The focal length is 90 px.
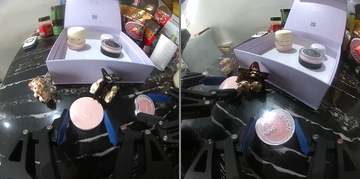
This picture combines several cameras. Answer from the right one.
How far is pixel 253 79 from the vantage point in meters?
0.155

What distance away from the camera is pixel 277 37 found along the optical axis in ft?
0.780

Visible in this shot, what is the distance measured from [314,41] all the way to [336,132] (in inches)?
11.02

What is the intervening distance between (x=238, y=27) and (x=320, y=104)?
84.8cm

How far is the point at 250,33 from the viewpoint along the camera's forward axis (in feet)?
2.022

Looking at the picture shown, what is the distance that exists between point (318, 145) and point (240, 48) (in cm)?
25.0

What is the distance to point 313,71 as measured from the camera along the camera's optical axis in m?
0.188

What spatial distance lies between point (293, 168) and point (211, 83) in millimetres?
211

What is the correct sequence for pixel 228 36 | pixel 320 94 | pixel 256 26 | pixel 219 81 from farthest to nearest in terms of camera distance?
1. pixel 228 36
2. pixel 256 26
3. pixel 219 81
4. pixel 320 94

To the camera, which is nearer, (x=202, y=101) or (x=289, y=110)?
(x=202, y=101)

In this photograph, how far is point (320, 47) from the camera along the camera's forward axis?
205 mm

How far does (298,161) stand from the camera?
0.084 metres

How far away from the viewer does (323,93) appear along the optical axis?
100 mm

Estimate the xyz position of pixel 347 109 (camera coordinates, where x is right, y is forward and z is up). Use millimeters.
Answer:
(150, 119, -35)

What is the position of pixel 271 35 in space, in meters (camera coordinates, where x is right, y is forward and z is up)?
(0.001, 0.263, 0.187)

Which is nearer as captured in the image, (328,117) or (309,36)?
(328,117)

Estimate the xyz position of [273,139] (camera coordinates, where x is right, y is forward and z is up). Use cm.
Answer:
(0.4, 10.2, -6.5)

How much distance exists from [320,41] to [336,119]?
24.7cm

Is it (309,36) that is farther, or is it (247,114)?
(309,36)

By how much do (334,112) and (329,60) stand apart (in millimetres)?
176

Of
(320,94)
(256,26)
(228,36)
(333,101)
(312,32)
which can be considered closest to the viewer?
(320,94)

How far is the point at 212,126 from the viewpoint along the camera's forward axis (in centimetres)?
13.1

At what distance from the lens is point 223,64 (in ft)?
0.636
